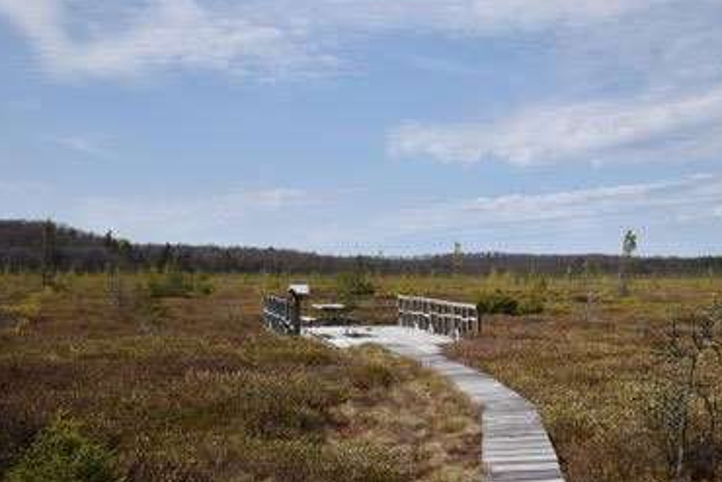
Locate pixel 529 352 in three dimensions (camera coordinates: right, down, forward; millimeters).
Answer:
(4386, 2877, 19975)

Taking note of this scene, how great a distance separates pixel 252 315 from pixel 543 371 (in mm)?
20560

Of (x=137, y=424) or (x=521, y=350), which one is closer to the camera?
(x=137, y=424)

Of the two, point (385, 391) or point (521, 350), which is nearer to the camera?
point (385, 391)

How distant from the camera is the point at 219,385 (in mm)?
15558

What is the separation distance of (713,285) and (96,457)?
2705 inches

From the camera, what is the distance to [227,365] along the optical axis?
1849 cm

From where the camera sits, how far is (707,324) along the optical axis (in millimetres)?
9154

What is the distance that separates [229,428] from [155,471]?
3037 mm

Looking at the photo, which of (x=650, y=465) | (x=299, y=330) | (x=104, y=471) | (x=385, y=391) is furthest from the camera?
(x=299, y=330)

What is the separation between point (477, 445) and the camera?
12.0m

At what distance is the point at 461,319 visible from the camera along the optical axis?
25.3 m

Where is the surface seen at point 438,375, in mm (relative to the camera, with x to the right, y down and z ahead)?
(1712, 2932, 17080)

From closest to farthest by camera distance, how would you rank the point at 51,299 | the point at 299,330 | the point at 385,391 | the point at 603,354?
the point at 385,391
the point at 603,354
the point at 299,330
the point at 51,299

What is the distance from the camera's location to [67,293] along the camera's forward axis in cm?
5302

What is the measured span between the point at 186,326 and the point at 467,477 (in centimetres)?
2057

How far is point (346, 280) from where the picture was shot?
35.3 metres

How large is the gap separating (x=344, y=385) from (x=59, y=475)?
886 cm

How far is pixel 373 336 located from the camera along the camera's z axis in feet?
84.3

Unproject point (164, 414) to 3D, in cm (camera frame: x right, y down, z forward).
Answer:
(-317, 283, 1329)

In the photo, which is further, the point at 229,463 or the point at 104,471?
the point at 229,463

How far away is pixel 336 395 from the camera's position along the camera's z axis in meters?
15.6

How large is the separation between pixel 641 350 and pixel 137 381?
12701 mm
